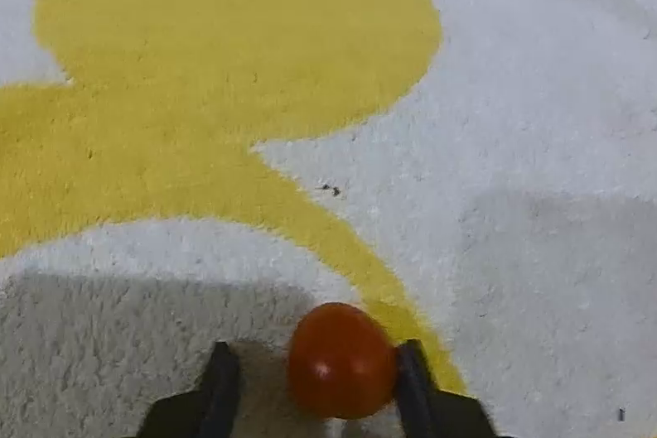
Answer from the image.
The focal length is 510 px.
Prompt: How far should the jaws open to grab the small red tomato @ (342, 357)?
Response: 2.4 centimetres.

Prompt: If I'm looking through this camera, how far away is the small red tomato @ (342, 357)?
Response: 10.9 centimetres.

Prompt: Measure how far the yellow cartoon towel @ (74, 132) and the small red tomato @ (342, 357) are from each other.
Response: 10.2 centimetres.

